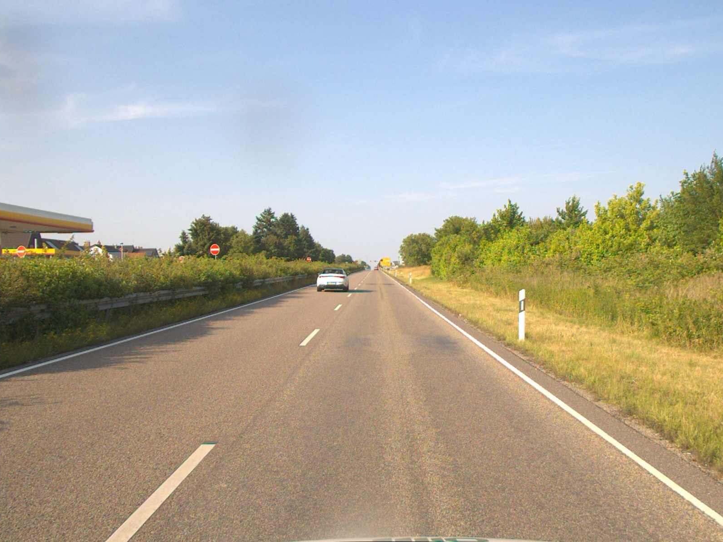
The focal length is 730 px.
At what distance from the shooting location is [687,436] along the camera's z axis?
263 inches

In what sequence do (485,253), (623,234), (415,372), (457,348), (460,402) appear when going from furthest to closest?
(485,253), (623,234), (457,348), (415,372), (460,402)

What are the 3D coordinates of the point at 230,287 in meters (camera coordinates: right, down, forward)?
(-5.38, 0.63, 30.19)

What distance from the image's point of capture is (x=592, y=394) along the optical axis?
939 cm

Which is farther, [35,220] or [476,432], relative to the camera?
[35,220]

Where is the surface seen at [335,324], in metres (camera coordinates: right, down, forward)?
(-0.71, 1.38, 19.81)

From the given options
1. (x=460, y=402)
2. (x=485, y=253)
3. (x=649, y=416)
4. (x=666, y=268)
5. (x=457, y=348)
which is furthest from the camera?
(x=485, y=253)

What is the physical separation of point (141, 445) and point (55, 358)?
665 cm

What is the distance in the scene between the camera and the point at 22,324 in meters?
13.0

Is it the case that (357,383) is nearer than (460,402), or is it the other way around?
(460,402)

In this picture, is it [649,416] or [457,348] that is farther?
[457,348]

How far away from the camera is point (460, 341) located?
50.7 ft

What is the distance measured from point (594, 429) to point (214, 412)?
3890 millimetres

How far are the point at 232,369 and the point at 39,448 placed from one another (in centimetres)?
493

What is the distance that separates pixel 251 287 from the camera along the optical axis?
1391 inches

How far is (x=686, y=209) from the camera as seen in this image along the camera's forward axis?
1451 inches

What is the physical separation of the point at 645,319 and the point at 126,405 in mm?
15402

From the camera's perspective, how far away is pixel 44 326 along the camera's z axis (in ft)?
44.9

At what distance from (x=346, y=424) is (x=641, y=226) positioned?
38355mm

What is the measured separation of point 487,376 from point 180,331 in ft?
30.1

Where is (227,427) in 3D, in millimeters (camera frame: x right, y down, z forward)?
(-1289, 1436, 7100)

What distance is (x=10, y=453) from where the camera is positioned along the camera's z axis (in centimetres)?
608

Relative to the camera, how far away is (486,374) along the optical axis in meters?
10.7
